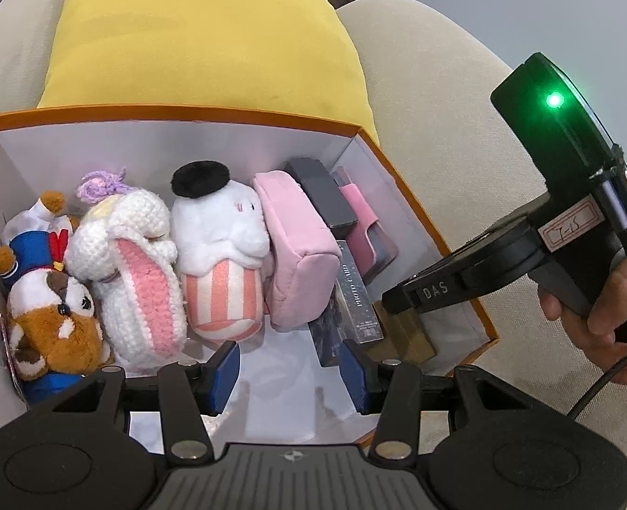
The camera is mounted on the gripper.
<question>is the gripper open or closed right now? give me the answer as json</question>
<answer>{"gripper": "open"}</answer>
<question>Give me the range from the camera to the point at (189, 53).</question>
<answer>280 mm</answer>
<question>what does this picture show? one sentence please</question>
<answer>it shows a gripper facing an open box of plush toys and small items on a sofa, with someone's hand holding a black device at the right.</answer>
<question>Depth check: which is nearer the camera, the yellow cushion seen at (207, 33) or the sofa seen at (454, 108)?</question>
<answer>The yellow cushion</answer>
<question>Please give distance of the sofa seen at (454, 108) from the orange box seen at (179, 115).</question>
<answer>368 mm</answer>
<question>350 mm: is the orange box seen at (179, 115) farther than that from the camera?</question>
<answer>No</answer>
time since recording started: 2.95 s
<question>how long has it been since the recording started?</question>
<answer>2.95 seconds</answer>
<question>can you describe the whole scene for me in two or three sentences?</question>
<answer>an open box with a white inside and orange edges sits on a beige sofa, holding some plush toys, a pink pouch and a few small boxes. a yellow cushion is behind it, and a hand on the right holds a black device with a green light. the black gripper's jaws show at the bottom of the view.</answer>
